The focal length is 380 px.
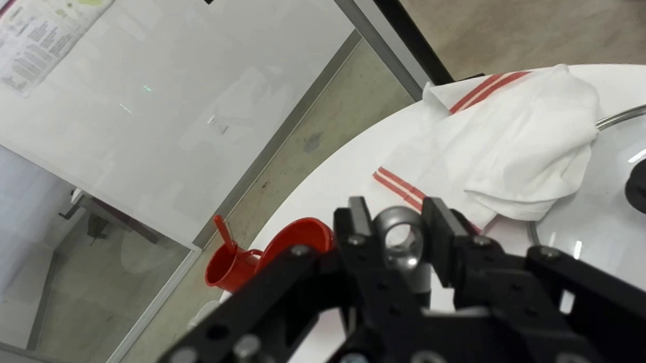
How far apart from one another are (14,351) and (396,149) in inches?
34.92

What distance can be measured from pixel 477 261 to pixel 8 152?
264.9 cm

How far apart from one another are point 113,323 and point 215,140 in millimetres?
1490

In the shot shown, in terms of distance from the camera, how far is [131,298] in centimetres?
276.2

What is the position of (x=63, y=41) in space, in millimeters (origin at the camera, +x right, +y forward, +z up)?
(-1379, 2035, 748)

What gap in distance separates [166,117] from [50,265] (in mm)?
1192

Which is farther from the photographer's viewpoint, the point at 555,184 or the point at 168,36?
the point at 168,36

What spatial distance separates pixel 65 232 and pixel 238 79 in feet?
4.78

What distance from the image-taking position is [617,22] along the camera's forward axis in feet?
4.92

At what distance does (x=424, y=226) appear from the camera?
15.9 centimetres

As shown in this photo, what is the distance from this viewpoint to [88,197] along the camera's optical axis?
2434mm

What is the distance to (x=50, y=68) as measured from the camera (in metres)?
2.04

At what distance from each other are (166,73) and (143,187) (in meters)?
0.75

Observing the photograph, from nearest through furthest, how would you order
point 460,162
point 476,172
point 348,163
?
point 476,172 < point 460,162 < point 348,163

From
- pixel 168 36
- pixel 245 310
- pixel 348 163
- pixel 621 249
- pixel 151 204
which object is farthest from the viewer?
pixel 151 204

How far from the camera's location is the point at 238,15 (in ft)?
8.25

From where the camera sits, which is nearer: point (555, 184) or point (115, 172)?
point (555, 184)

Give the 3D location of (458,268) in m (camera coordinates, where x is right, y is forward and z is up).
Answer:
(0.046, 0.132, -0.030)

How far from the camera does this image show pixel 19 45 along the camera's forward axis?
194.2 centimetres

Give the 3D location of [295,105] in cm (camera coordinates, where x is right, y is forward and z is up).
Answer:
(-21.7, 297.7, 59.0)

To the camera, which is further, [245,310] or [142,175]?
[142,175]

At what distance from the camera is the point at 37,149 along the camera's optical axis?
2110mm

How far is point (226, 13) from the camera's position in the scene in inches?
97.06
